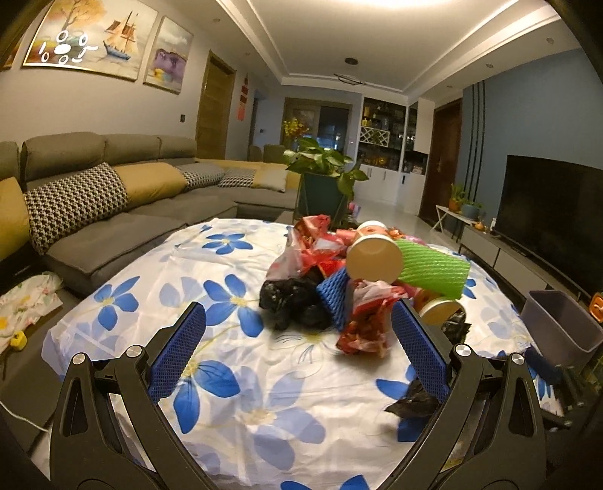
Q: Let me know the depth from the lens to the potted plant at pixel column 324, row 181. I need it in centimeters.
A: around 69.3 centimeters
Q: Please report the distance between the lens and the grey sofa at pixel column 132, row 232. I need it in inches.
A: around 31.1 inches
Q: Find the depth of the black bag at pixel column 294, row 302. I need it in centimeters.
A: around 25.9 centimeters
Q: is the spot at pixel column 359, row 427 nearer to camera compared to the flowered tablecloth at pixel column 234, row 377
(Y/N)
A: Y
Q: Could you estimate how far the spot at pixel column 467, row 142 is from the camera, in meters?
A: around 2.458 meters
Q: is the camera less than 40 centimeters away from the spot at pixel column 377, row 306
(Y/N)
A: Y
